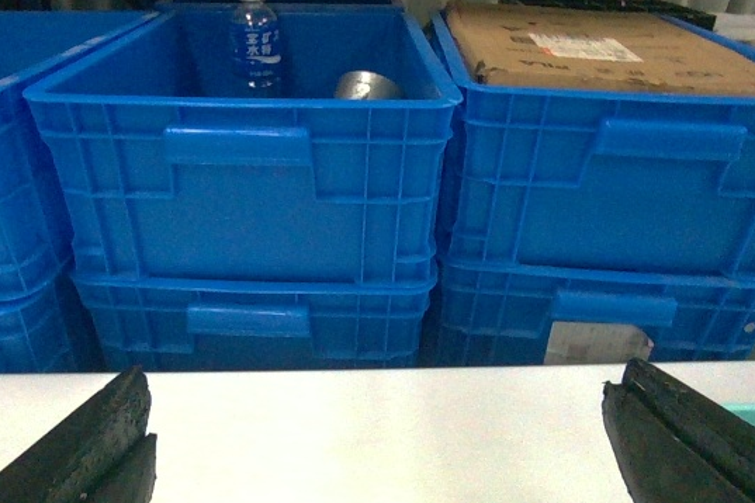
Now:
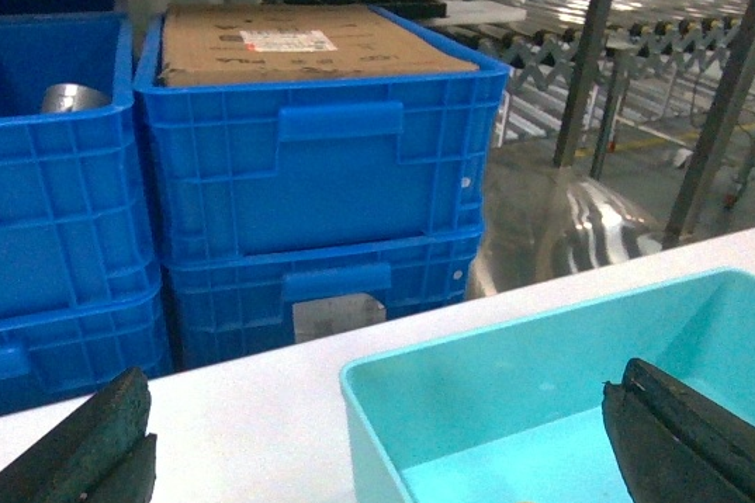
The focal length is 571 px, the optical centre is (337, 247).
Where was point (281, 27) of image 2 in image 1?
[570, 32]
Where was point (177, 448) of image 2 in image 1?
[451, 445]
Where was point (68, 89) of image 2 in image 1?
[364, 76]
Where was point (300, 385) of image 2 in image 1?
[574, 410]
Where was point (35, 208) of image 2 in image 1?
[353, 187]
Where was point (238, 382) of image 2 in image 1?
[507, 392]
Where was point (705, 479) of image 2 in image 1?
on the gripper
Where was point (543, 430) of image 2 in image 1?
out of view
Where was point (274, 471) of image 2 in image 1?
[555, 495]
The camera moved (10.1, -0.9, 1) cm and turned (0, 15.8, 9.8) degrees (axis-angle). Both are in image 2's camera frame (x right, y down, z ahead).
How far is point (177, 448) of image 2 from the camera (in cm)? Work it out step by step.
Match in image 1: (451, 445)
Lens distortion: small
Without the rotation = (451, 445) rotated by (0, -15.8, -9.8) degrees = (324, 432)
Disparity in x = 324 - 177 = 147 px
Pixels from centre = 324 - 337 = -13 px
Depth = (focal length * move right - pixels from centre * move ahead) / disparity = (571 * 10.1 - (-13) * 1) / 147 = (5767.1 - (-13)) / 147 = 5780.1 / 147 = 39.3 cm
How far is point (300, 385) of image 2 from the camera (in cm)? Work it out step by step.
Match in image 1: (574, 410)
Lens distortion: small
Without the rotation = (574, 410) rotated by (0, -15.8, -9.8) degrees = (427, 371)
Disparity in x = 427 - 300 = 127 px
Pixels from centre = 427 - 337 = 90 px
Depth = (focal length * move right - pixels from centre * move ahead) / disparity = (571 * 10.1 - 90 * 1) / 127 = (5767.1 - 90) / 127 = 5677.1 / 127 = 44.7 cm
